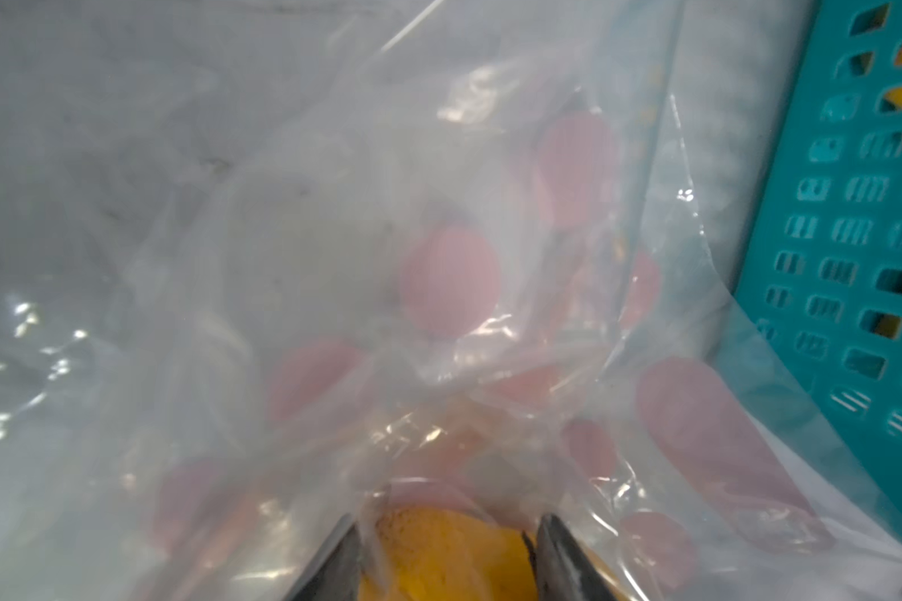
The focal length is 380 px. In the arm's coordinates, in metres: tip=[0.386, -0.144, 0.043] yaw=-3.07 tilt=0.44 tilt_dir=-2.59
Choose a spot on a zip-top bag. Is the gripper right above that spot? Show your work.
Zip-top bag: pixel (332, 268)
Spot straight below the gripper: (458, 537)
Error right in the picture ≈ -0.023 m
Error up in the picture ≈ 0.062 m
Picture right, in the arm's axes = (cos(yaw), sin(yaw)) = (cos(-3.07), sin(-3.07)) = (-0.997, -0.072)
Picture up, in the arm's axes = (-sin(yaw), cos(yaw)) = (0.072, -0.997)
Move = error right * picture right + error up * picture up = -0.023 * (-0.997, -0.072) + 0.062 * (0.072, -0.997) = (0.027, -0.060) m
Goal = tip + move = (0.386, -0.144) + (0.027, -0.060) = (0.413, -0.204) m
Distance to move = sqrt(0.027^2 + (-0.060)^2) = 0.066 m
Lined up (within 0.02 m)? 0.066 >= 0.02, so no
